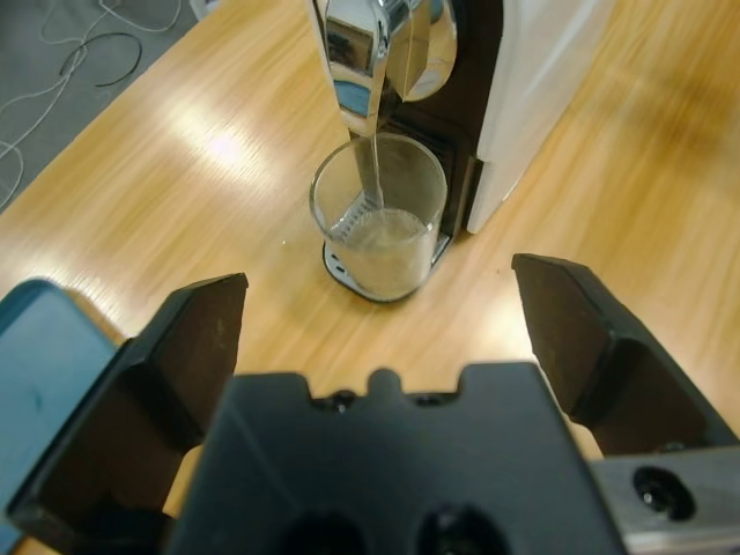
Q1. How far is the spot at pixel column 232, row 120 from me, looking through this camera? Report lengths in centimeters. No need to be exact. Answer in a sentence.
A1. The range from the camera to the spot at pixel column 232, row 120 is 35 centimeters.

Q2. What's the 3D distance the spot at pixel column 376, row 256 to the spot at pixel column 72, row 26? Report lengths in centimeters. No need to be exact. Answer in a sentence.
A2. The spot at pixel column 376, row 256 and the spot at pixel column 72, row 26 are 254 centimeters apart.

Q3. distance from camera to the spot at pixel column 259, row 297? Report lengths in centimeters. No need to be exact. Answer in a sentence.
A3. The distance between the lens and the spot at pixel column 259, row 297 is 28 centimeters.

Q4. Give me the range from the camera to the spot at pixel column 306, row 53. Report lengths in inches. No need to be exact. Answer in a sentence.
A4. The camera sees the spot at pixel column 306, row 53 at a depth of 14 inches.

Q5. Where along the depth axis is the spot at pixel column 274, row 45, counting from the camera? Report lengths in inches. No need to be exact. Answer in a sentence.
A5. The spot at pixel column 274, row 45 appears at a camera distance of 15 inches.

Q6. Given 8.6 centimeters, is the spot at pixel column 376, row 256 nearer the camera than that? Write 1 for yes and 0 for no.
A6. 0

